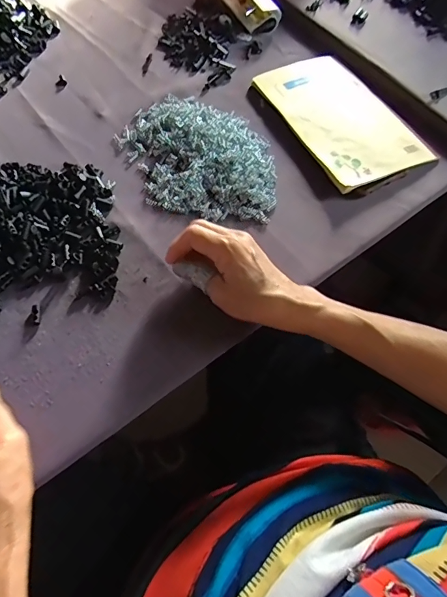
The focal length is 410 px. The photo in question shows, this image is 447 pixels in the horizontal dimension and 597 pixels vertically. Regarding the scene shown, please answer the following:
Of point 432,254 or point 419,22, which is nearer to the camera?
point 419,22

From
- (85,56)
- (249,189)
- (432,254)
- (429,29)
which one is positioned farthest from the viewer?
(432,254)

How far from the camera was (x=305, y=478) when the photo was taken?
362 mm

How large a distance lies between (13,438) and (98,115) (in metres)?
0.390

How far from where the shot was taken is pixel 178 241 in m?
0.354

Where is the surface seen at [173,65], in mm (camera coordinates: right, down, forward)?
(-72, -323, 542)

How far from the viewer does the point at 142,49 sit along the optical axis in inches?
21.87

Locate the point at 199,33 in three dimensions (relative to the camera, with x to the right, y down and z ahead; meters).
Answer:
(-0.038, -0.378, 0.559)

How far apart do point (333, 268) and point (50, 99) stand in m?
0.408

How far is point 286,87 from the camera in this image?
0.527m

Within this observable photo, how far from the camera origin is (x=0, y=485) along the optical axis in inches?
10.70

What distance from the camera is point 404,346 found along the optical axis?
0.348 m

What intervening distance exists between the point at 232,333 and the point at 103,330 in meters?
0.120

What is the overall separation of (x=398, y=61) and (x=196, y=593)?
2.237 ft

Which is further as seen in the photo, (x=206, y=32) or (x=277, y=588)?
(x=206, y=32)

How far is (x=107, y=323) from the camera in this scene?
37.8cm

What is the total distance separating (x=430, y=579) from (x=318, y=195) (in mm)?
355

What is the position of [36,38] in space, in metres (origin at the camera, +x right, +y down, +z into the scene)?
(-0.268, -0.368, 0.535)

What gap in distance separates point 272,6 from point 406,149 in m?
0.290

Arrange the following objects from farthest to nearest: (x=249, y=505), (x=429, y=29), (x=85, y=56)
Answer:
(x=429, y=29)
(x=85, y=56)
(x=249, y=505)

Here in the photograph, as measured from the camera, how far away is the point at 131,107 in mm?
503

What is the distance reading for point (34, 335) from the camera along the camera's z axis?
36.6cm
